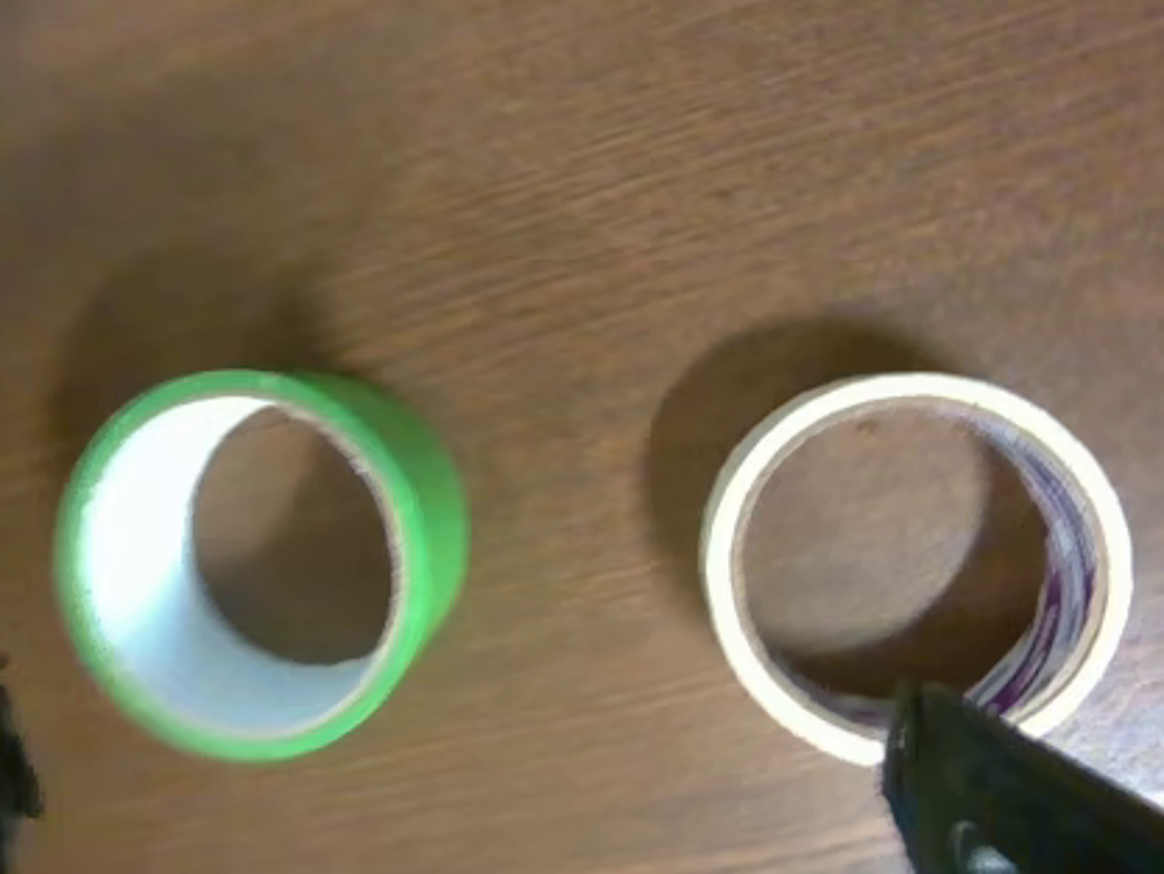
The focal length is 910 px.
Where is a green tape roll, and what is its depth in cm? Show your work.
Pixel: (244, 707)
Edges: (260, 372), (260, 758)
Span in the image = 758 - 372 = 386 px
True span ≈ 8.8 cm
Depth = focal length * true span / span in the image = 910 * 8.8 / 386 = 20.7 cm
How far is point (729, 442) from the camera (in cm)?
23.5
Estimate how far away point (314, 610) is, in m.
0.255
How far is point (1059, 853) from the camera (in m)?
0.070
